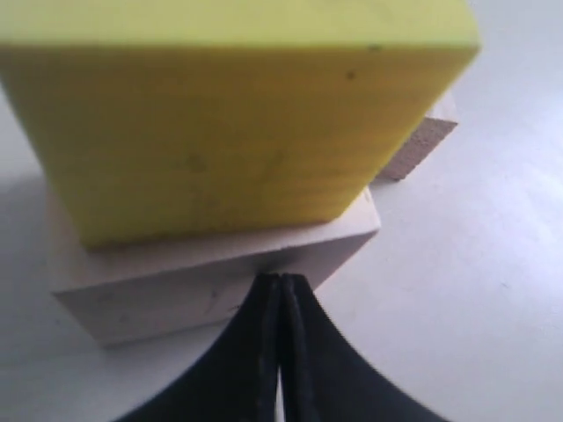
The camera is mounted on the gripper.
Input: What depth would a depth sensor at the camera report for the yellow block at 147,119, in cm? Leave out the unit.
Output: 5.6
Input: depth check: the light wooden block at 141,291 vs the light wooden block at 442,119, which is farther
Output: light wooden block at 442,119
